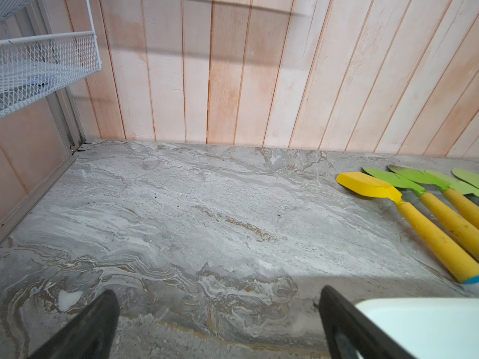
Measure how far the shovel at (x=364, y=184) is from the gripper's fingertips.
33 centimeters

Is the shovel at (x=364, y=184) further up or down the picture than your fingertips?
up

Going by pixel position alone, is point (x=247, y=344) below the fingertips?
yes

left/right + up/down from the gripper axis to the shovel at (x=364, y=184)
23 centimeters right and 6 centimeters down

